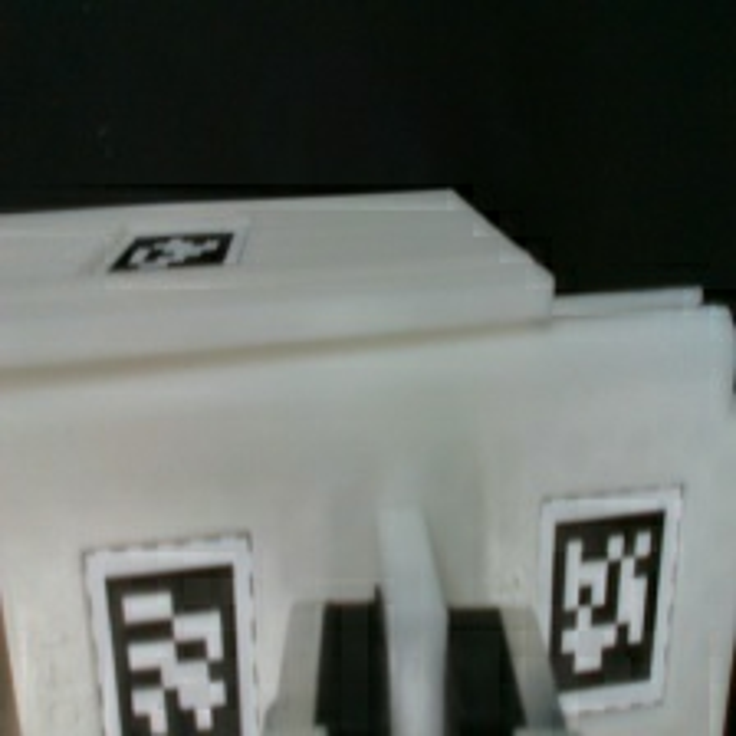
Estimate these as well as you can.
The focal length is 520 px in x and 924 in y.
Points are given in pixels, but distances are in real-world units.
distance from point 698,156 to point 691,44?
1.7 cm

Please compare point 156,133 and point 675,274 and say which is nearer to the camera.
point 156,133

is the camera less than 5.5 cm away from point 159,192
no

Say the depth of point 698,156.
14.2 cm

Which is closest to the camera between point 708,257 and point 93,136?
point 93,136

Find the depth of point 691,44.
13.6 cm

